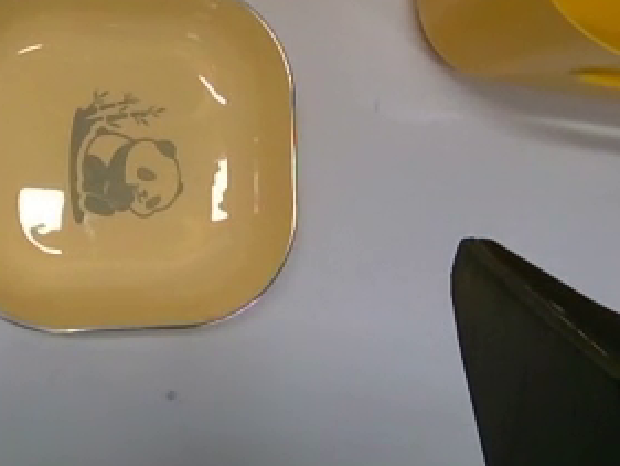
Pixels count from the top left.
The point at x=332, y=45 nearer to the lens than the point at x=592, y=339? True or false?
False
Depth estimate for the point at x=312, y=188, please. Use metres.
0.401 meters.
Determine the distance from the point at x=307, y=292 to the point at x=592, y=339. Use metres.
Best guess: 0.302 meters.
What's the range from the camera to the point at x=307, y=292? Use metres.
About 0.398 meters from the camera.
